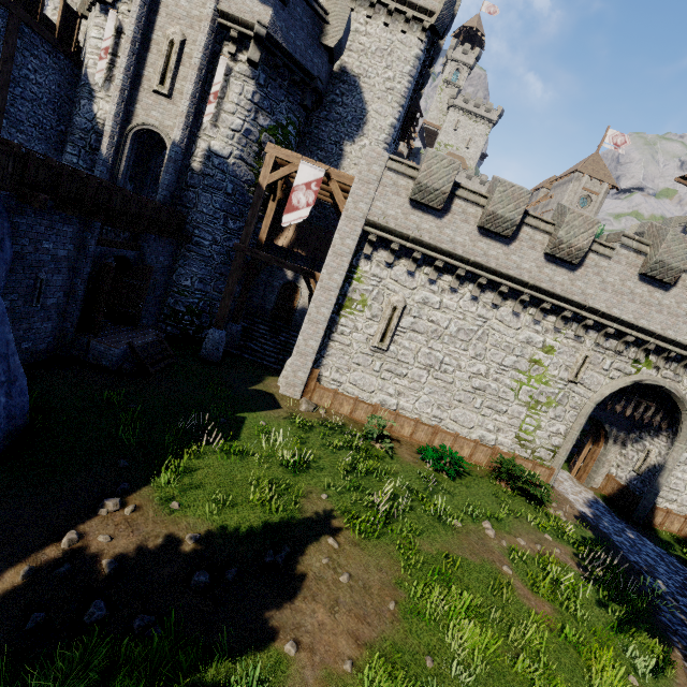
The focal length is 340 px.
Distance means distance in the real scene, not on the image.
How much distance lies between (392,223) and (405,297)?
314 cm

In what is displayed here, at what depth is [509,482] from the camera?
1461 cm

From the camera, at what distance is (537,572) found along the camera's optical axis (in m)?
9.94

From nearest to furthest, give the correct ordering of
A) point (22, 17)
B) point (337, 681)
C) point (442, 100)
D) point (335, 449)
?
point (337, 681), point (335, 449), point (22, 17), point (442, 100)

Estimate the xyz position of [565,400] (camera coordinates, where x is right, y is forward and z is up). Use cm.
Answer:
(1019, 1579, -264)

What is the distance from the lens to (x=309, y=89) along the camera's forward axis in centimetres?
1694

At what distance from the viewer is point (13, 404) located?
24.5 feet

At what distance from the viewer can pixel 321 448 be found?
39.0 ft

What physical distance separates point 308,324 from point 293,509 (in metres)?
7.95

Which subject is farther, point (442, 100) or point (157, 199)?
point (442, 100)

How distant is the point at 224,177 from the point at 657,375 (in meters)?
21.9

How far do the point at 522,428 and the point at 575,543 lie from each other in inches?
192

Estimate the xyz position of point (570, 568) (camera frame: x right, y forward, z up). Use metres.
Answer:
(7.12, 10.77, -7.05)

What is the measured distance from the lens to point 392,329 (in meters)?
15.1

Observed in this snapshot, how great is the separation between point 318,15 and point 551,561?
2360 centimetres

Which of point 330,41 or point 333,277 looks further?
point 330,41

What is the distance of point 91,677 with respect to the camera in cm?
441

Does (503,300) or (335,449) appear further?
(503,300)

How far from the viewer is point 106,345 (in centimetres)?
1158

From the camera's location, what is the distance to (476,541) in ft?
33.8

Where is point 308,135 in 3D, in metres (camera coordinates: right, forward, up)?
(-1.97, 19.38, 11.72)

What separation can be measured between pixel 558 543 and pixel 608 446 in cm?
971

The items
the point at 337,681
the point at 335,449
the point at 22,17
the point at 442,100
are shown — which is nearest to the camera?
the point at 337,681
